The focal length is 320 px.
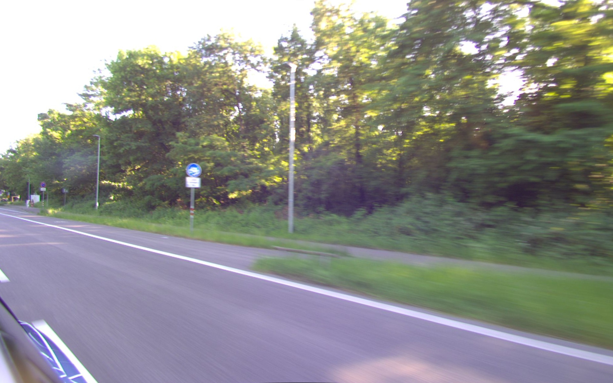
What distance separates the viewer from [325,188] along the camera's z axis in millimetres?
17930

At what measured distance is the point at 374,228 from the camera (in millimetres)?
13793

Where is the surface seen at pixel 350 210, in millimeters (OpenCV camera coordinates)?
(2840, 1141, 18697)

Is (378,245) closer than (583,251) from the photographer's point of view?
No

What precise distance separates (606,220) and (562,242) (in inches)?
47.2

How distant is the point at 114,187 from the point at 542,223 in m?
45.9

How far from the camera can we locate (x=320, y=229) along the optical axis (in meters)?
15.4

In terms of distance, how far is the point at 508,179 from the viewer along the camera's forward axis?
1148 cm

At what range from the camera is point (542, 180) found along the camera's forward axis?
1200 centimetres

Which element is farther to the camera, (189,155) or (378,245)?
(189,155)

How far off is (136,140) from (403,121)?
26.2m

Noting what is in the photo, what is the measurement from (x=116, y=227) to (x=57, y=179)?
40368 mm

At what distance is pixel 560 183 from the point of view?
11886mm

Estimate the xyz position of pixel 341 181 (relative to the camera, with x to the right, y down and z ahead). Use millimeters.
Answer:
(2103, -479, 17049)

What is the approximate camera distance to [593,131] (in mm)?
9938

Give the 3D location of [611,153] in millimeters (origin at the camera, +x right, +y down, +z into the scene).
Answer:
(10652, -1226, 10963)

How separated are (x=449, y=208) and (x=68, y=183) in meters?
47.5

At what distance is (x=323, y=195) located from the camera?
20151 millimetres

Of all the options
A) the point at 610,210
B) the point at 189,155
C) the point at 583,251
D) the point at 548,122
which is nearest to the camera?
the point at 583,251

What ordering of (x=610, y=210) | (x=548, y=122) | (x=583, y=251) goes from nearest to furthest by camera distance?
(x=583, y=251) → (x=610, y=210) → (x=548, y=122)

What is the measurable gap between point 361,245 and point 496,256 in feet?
15.0

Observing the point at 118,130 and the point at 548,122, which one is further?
the point at 118,130

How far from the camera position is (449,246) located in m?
10.7
